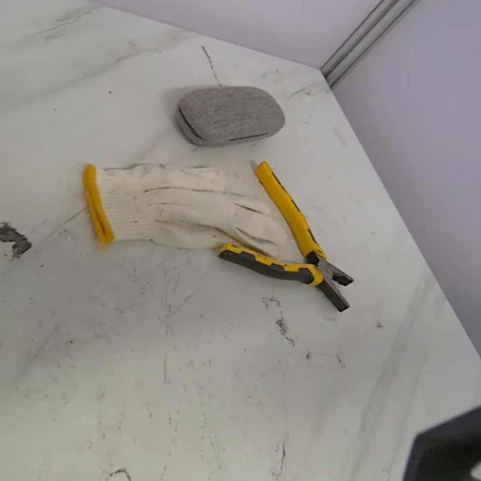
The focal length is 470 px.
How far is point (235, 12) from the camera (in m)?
0.636
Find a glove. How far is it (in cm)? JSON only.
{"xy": [173, 206], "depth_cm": 41.1}
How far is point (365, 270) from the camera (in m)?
0.570
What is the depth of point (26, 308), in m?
0.310
